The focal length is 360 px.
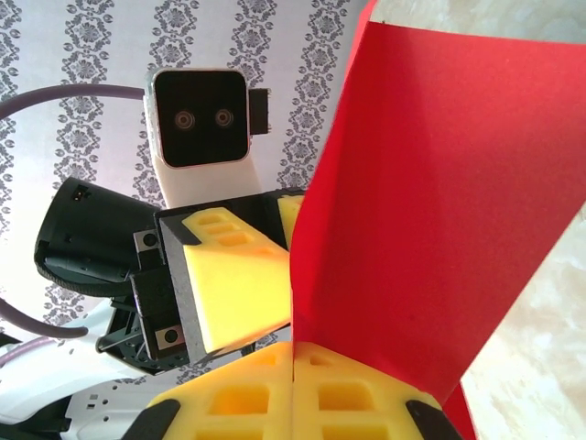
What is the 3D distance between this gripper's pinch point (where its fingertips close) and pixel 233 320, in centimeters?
1.9

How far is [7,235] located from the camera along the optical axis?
63.8cm

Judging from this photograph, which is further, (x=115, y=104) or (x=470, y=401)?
(x=115, y=104)

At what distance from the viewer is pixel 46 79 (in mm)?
601

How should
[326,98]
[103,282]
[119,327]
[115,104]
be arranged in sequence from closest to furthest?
[103,282], [119,327], [115,104], [326,98]

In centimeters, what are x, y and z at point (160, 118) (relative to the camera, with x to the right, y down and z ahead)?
(-5.3, -4.2, 14.3)

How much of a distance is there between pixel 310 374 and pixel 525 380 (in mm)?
241

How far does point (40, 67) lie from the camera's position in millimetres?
595

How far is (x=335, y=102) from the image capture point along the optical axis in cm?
70.7

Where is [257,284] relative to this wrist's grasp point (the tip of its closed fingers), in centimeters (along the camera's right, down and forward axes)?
(-1.0, -1.9, 0.4)

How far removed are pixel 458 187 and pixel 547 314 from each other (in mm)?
211

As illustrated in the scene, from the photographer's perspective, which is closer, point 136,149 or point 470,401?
point 470,401

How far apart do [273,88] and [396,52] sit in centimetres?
64.6

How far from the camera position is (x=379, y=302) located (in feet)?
0.30

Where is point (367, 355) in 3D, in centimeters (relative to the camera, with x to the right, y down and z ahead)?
(2.0, 3.5, 9.5)

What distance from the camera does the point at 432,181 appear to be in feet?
0.27

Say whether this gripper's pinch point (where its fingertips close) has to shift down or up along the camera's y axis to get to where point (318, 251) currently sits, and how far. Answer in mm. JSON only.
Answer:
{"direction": "up", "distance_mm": 29}

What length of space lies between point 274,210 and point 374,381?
3.77 inches

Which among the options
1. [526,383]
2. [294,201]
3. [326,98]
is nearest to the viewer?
[294,201]

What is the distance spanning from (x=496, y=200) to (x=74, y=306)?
783 millimetres

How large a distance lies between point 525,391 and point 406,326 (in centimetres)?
21.3

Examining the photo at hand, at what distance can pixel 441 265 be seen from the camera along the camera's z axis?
8.7 centimetres

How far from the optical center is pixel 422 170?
0.08 m

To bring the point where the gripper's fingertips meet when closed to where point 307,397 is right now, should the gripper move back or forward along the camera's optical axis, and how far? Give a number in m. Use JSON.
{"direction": "back", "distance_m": 0.029}

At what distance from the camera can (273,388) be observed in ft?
0.22

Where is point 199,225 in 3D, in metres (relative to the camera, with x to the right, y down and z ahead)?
(-0.033, 0.000, 0.125)
